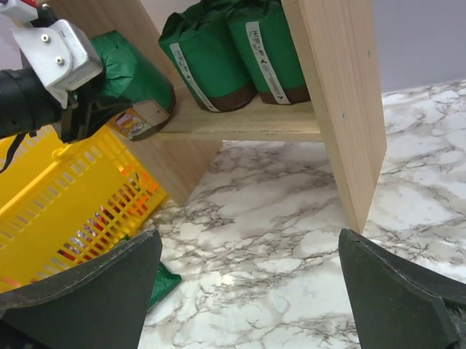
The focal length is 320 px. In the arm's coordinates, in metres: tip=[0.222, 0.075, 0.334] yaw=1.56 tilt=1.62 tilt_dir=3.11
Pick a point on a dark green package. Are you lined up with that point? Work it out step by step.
Dark green package: pixel (257, 22)
Spot straight below the gripper: below the image
Error right in the image ≈ 0.008 m
Error up in the image ≈ 0.267 m
Image right, in the arm's axes = (cos(yaw), sin(yaw)) = (cos(1.56), sin(1.56)) = (0.011, 1.000)
Image up, in the arm's axes = (-sin(yaw), cos(yaw)) = (-1.000, 0.011)
Move = error right × image right + error up × image up = 0.008 × (0.011, 1.000) + 0.267 × (-1.000, 0.011) = (-0.267, 0.011) m
New position = tip + move = (0.222, 0.075) + (-0.267, 0.011) = (-0.045, 0.086) m
Length of the move = √((-0.267)² + 0.011²) = 0.267 m
Lined up (within 0.02 m)? 0.267 ≥ 0.02, so no
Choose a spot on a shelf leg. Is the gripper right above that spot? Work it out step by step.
Shelf leg: pixel (331, 30)
Spot straight below the gripper: below the image
Error right in the image ≈ 0.075 m
Error up in the image ≈ 0.234 m
Image right, in the arm's axes = (cos(yaw), sin(yaw)) = (cos(1.56), sin(1.56)) = (0.011, 1.000)
Image up, in the arm's axes = (-sin(yaw), cos(yaw)) = (-1.000, 0.011)
Move = error right × image right + error up × image up = 0.075 × (0.011, 1.000) + 0.234 × (-1.000, 0.011) = (-0.233, 0.078) m
New position = tip + move = (0.222, 0.075) + (-0.233, 0.078) = (-0.011, 0.153) m
Length of the move = √((-0.233)² + 0.078²) = 0.246 m
Lined up (within 0.02 m)? 0.246 ≥ 0.02, so no
